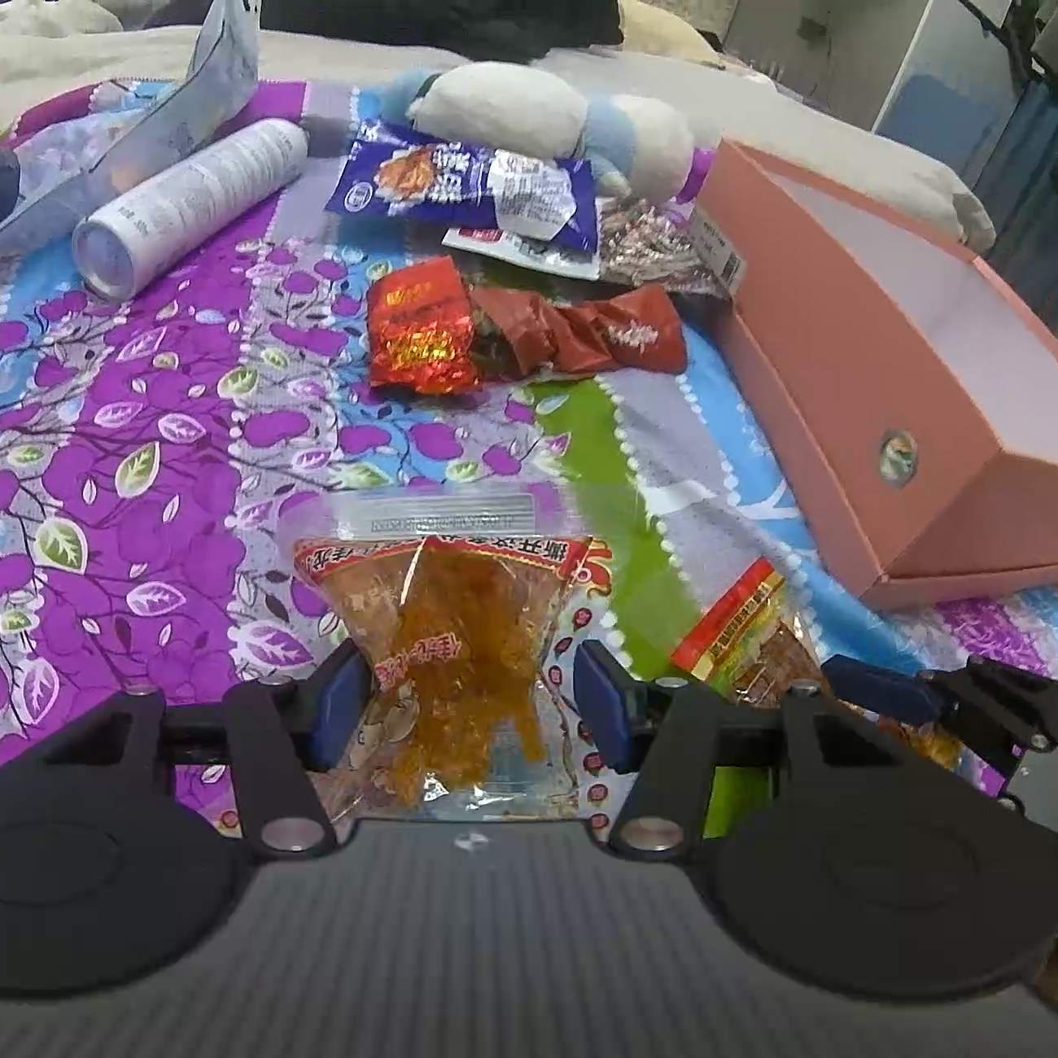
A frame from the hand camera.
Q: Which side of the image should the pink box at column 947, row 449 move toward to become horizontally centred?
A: left
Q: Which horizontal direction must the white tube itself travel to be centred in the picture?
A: right
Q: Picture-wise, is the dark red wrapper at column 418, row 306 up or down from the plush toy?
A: down
